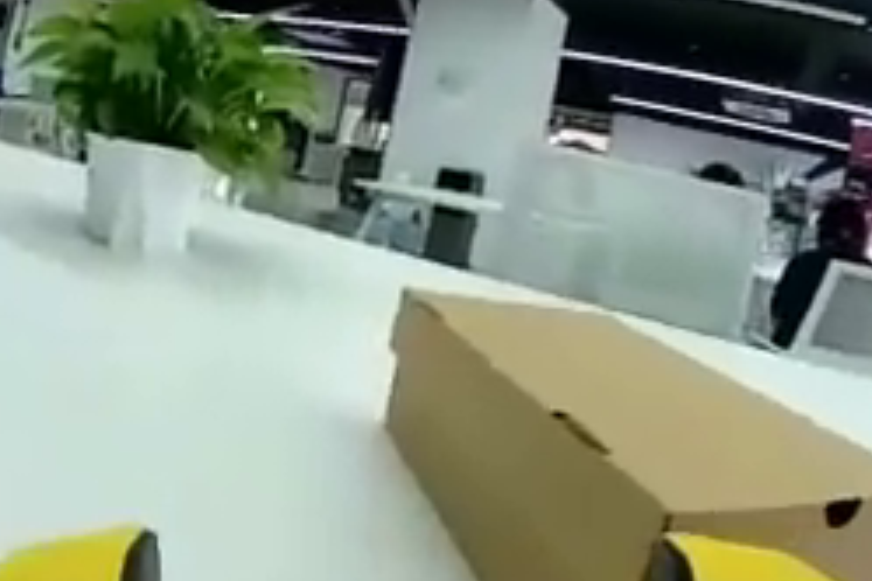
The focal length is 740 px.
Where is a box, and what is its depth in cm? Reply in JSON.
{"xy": [558, 435], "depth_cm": 25.2}
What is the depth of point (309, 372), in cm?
55.2
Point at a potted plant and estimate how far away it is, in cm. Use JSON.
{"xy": [169, 85], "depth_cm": 78.7}
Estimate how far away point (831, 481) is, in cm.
22.0
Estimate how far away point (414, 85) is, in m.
5.085
